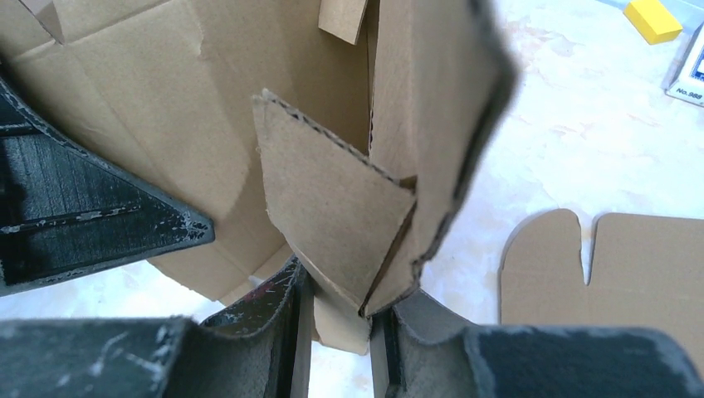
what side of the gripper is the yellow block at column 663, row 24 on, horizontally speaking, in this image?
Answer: Right
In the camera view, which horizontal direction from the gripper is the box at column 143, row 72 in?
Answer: Left
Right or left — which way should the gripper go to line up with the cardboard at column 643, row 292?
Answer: Right
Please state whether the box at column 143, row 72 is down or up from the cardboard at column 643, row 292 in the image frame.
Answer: Up
